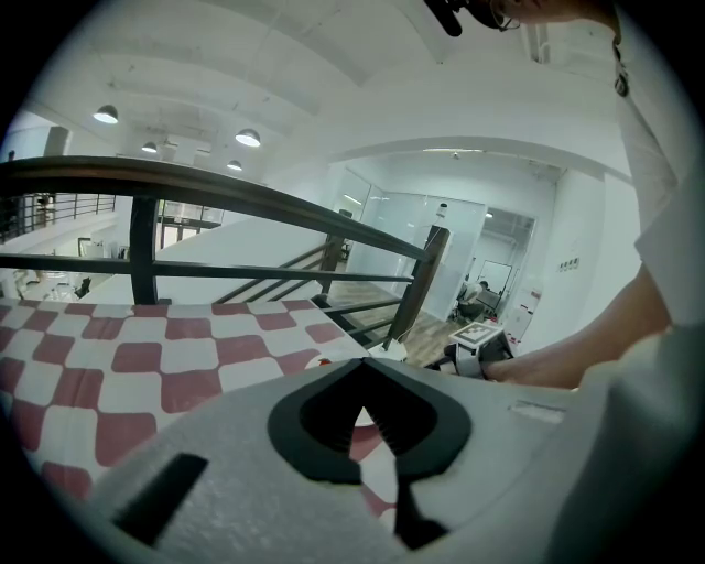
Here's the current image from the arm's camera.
What is the depth value of the point at [314, 240]? No need to be exact. Around 8 ft.
How far does the point at [307, 154] lie from the point of view of this shot? No need to be exact. Around 10 ft.
What's the distance to the point at [464, 203] from the camera position? No need to be exact. Around 10 ft.
Range to the point at [251, 163]? No need to be exact. Around 14 ft.
What is the distance between the camera and the point at [336, 301]? No need to be exact. Around 9 ft.
Looking at this photo, what's the depth of the point at [437, 320]? No need to be exact. Around 11 ft.
Say how far the point at [314, 240] is from the point at [251, 163]. No need to be exact. Around 16 ft.
Is the point at [306, 221] more distant from the camera than 0.7 ft? Yes.
